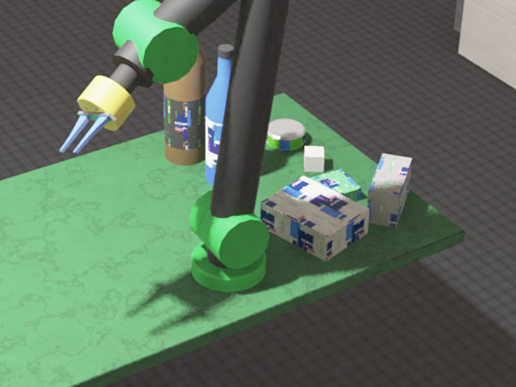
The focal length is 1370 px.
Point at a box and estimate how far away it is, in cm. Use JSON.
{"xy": [389, 190], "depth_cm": 266.1}
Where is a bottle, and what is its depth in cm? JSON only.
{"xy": [186, 116], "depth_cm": 279.6}
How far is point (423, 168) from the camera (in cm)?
422.5
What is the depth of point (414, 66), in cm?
476.8
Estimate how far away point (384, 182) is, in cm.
268.4
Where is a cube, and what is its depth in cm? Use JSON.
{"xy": [314, 159], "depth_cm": 283.5}
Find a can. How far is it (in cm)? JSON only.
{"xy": [285, 135], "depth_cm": 290.6}
